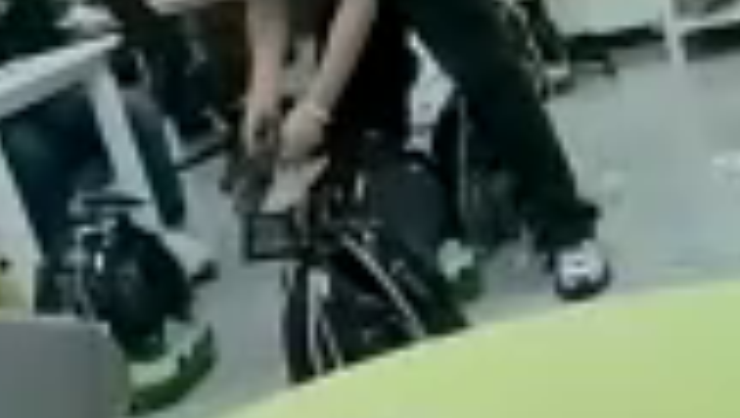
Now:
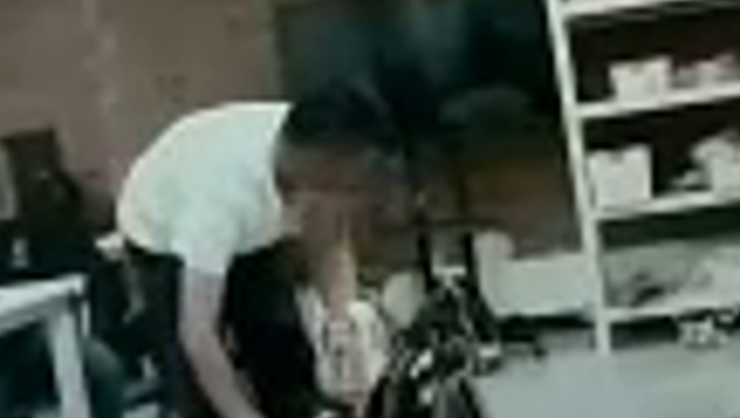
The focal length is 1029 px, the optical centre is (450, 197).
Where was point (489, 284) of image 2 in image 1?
[554, 2]
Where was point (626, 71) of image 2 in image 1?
out of view
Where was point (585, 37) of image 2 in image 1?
out of view
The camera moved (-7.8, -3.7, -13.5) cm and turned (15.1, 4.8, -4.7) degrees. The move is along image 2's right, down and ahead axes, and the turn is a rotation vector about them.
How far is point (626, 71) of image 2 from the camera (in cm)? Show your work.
In image 1: out of view, so can't triangulate
Depth by eye ≈ 407.2 cm
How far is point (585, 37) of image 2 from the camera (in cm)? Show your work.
In image 1: out of view, so can't triangulate
Depth by eye ≈ 429.2 cm
